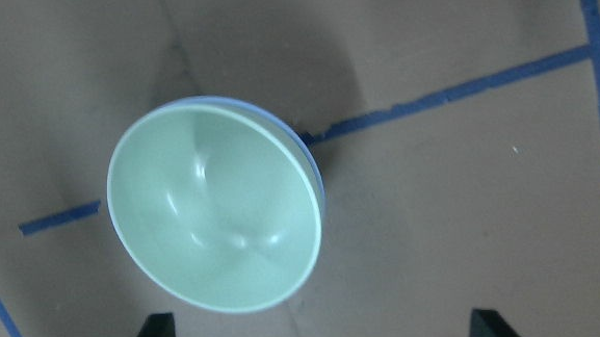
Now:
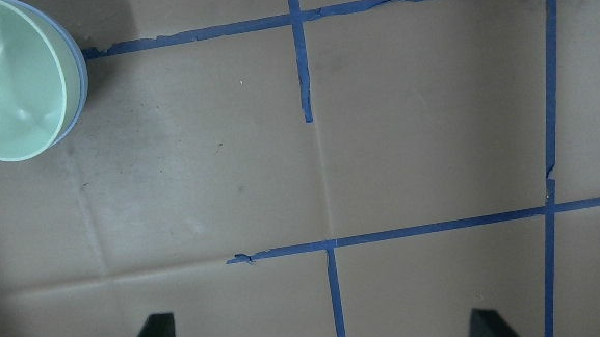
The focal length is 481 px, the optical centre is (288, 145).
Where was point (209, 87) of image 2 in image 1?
[468, 163]
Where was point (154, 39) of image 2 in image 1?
[388, 109]
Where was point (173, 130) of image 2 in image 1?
[418, 225]
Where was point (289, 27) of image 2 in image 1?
[587, 63]
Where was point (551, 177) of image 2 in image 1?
out of view
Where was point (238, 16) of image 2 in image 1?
[510, 59]
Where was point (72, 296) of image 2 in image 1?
out of view
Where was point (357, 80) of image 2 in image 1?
out of view
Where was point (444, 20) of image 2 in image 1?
out of view
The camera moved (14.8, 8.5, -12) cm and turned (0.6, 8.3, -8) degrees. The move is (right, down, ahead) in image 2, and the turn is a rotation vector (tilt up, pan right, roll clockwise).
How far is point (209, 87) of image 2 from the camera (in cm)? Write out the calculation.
Match in image 1: (468, 163)
Lens distortion: small
Without the rotation = (468, 163) rotated by (-0.6, -8.3, 8) degrees = (388, 186)
Shift in x = 388 − 209 = 179 px
Pixels from centre = 388 − 288 = 100 px
Depth = (focal length × move right − pixels from centre × move ahead) ÷ shift = (481 × 14.8 − 100 × (-12)) ÷ 179 = (7118.8 − (-1200)) ÷ 179 = 8318.8 ÷ 179 = 46.5 cm
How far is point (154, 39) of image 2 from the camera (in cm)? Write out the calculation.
Match in image 1: (388, 109)
Lens distortion: small
Without the rotation = (388, 109) rotated by (-0.6, -8.3, 8) degrees = (321, 124)
Shift in x = 321 − 154 = 167 px
Pixels from centre = 321 − 288 = 33 px
Depth = (focal length × move right − pixels from centre × move ahead) ÷ shift = (481 × 14.8 − 33 × (-12)) ÷ 167 = (7118.8 − (-396)) ÷ 167 = 7514.8 ÷ 167 = 45.0 cm
